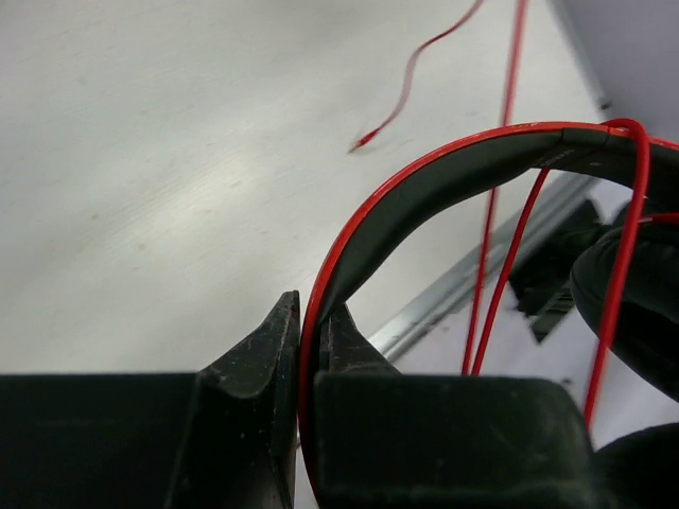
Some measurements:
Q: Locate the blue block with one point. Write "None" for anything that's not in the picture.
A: None
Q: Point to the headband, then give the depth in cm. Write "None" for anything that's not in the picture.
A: <424, 180>, 12 cm
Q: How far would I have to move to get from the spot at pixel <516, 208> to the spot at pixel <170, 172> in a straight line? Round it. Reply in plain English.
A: I get 40 cm.
